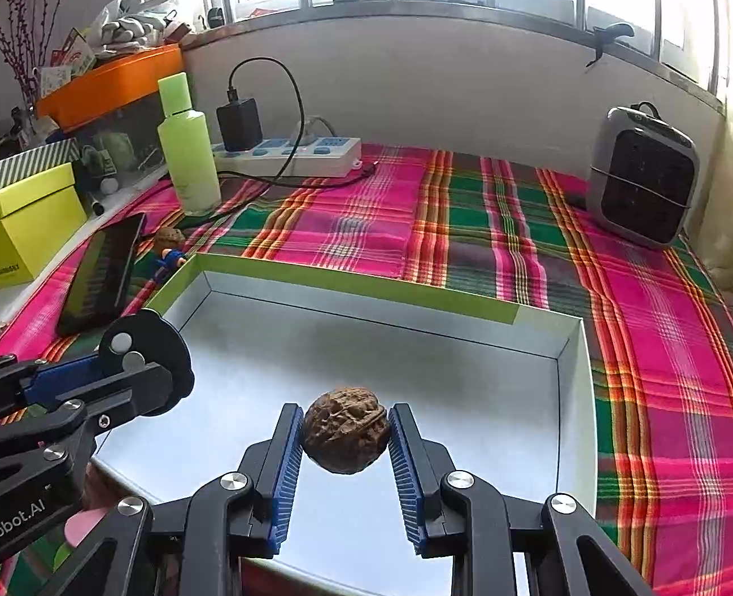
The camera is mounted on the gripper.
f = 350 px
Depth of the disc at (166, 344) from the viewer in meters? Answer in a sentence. Seen from the camera, the disc at (166, 344) lies at a depth of 0.133 m.
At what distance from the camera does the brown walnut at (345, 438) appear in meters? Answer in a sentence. Relative to the camera, the brown walnut at (345, 438) sits at a depth of 0.100 m.
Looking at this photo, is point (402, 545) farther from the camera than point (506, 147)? No
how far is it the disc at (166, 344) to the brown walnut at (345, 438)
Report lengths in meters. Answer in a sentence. The disc at (166, 344) and the brown walnut at (345, 438) are 0.091 m apart.
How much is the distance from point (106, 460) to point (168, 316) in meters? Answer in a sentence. A straight line from point (106, 460) to point (168, 316) would be 0.099 m long.
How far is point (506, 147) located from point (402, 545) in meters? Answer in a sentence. Measured point to point, point (506, 147) and point (402, 545) are 0.532 m apart.
